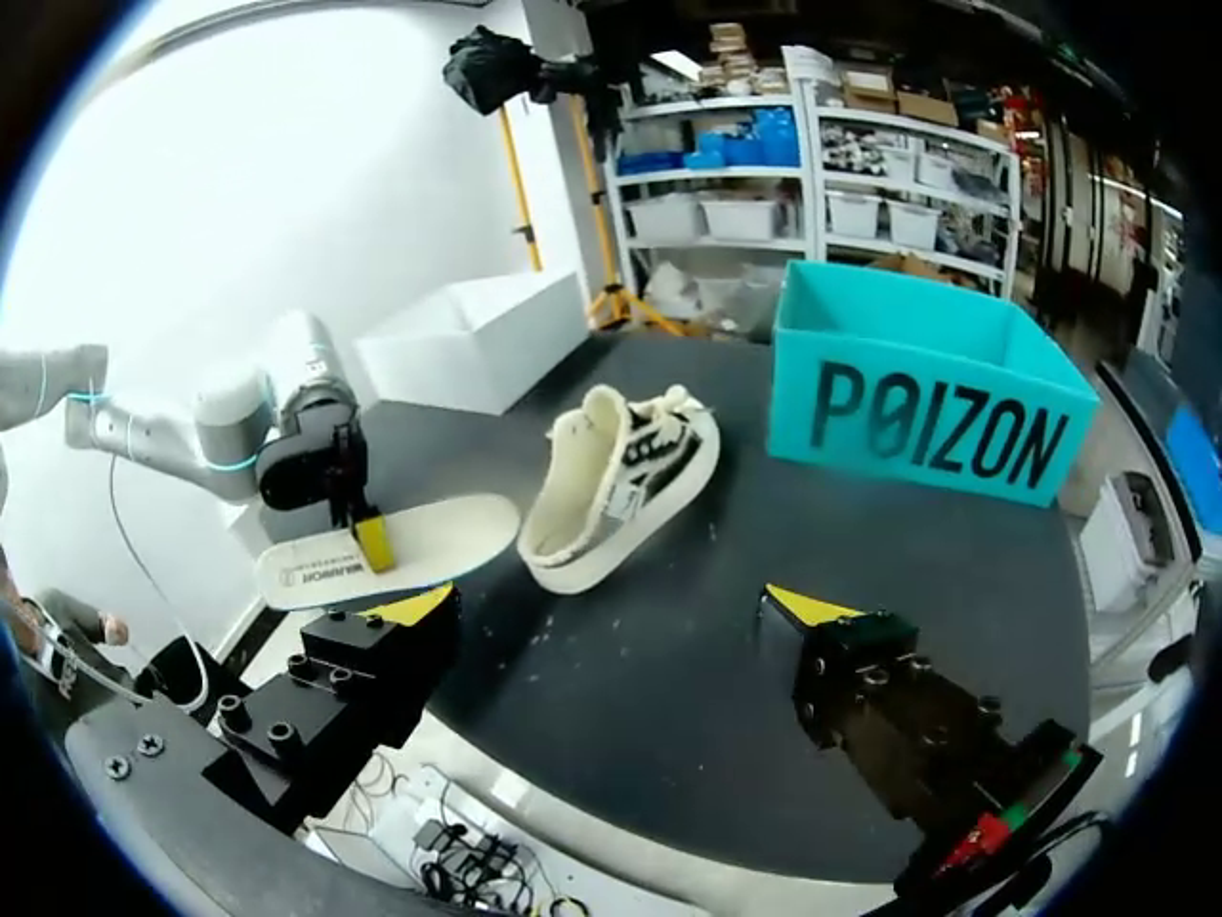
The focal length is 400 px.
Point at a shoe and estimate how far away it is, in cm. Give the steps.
Location: (631, 463)
Edge pixels: (556, 420), (654, 530)
Apparent size = √((654 − 556)² + (530 − 420)²) = 147 px
Physical size ≈ 13.8 cm
Distance from the camera = focal length × physical size / apparent size = 400 × 13.8 / 147 = 37.6 cm
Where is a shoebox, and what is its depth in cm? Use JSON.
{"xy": [472, 344], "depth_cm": 52.9}
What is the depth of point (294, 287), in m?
1.043
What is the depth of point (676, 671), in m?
0.271
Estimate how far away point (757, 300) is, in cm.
182.8
